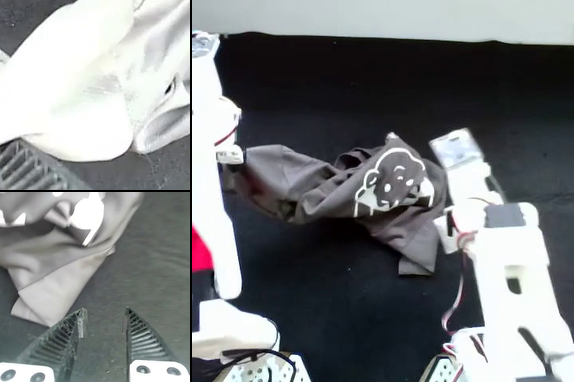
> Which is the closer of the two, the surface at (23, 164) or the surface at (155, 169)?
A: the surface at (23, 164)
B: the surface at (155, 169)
A
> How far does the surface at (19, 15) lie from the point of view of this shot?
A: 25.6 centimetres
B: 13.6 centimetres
A
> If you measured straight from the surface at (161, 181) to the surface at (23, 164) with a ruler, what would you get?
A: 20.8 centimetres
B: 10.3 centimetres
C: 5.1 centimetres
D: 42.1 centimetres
A
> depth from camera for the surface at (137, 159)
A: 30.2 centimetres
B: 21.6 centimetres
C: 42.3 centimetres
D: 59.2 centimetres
A
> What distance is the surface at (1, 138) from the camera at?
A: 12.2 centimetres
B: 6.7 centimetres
A
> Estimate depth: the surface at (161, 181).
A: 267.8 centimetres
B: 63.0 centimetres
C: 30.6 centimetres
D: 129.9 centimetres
C
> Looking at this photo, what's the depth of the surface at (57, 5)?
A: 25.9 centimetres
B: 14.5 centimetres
A
